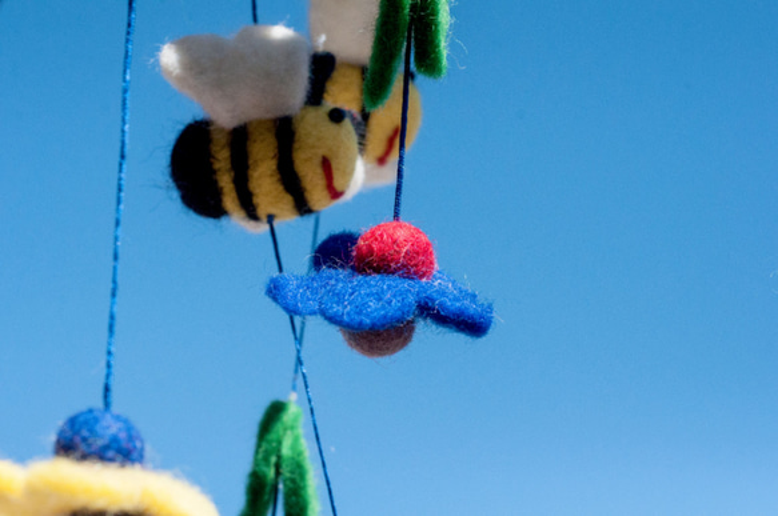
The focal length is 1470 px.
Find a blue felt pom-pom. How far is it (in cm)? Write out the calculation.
Position in the image: (100, 438)
Edges: (58, 432), (142, 443)
Apparent span = sqrt((142 - 58)**2 + (443 - 432)**2) = 85 px
Real span ~ 1.9 cm
Depth = focal length * real span / apparent span = 1470 * 1.9 / 85 = 32.9 cm
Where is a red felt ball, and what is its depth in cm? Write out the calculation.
Position in the image: (395, 252)
Edges: (354, 247), (434, 256)
Apparent span = sqrt((434 - 354)**2 + (256 - 247)**2) = 81 px
Real span ~ 2.2 cm
Depth = focal length * real span / apparent span = 1470 * 2.2 / 81 = 39.9 cm
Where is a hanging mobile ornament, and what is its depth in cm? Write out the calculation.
Position in the image: (260, 127)
Edges: (207, 36), (308, 212)
Apparent span = sqrt((308 - 207)**2 + (212 - 36)**2) = 203 px
Real span ~ 6.0 cm
Depth = focal length * real span / apparent span = 1470 * 6.0 / 203 = 43.4 cm
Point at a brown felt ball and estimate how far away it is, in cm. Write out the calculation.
Position in the image: (380, 340)
Edges: (346, 343), (413, 336)
Apparent span = sqrt((413 - 346)**2 + (343 - 336)**2) = 67 px
Real span ~ 1.8 cm
Depth = focal length * real span / apparent span = 1470 * 1.8 / 67 = 39.5 cm
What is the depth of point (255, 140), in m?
0.429
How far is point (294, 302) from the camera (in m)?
0.387
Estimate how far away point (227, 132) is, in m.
0.433
